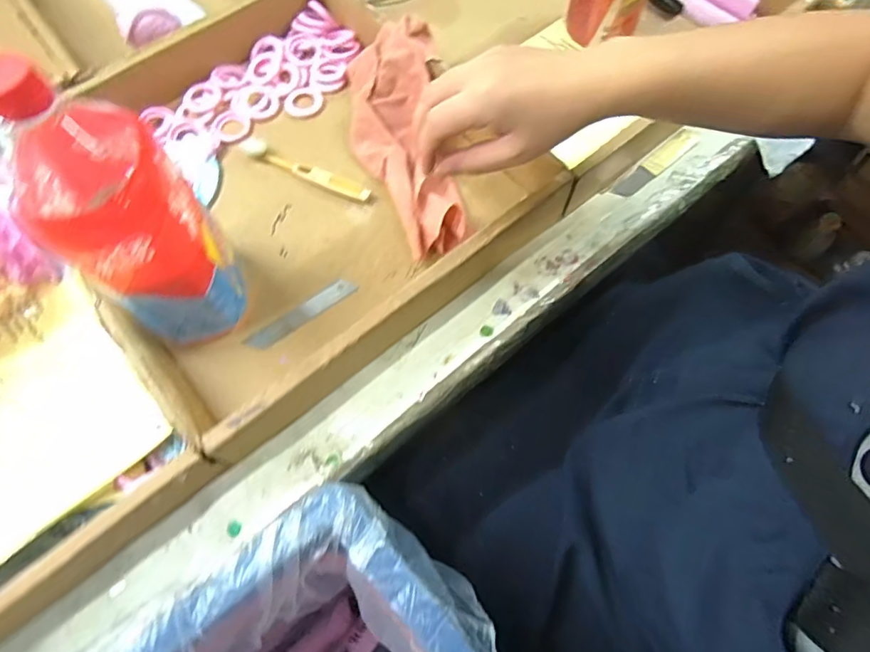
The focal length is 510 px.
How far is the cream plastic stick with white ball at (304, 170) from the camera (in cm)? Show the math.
Endpoints: (241, 142), (370, 199)
True size ≈ 13.4 cm
Apparent size = √((370 - 241)² + (199 - 142)²) = 141 px
Distance from the camera = focal length · true size / apparent size = 510 · 13.4 / 141 = 48.5 cm
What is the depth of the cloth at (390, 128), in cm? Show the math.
Endpoints: (383, 24), (427, 256)
True size ≈ 21.6 cm
Apparent size = √((427 - 383)² + (256 - 24)²) = 236 px
Distance from the camera = focal length · true size / apparent size = 510 · 21.6 / 236 = 46.7 cm
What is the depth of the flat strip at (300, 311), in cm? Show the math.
Endpoints: (250, 347), (351, 283)
True size ≈ 10.0 cm
Apparent size = √((351 - 250)² + (347 - 283)²) = 120 px
Distance from the camera = focal length · true size / apparent size = 510 · 10.0 / 120 = 42.5 cm
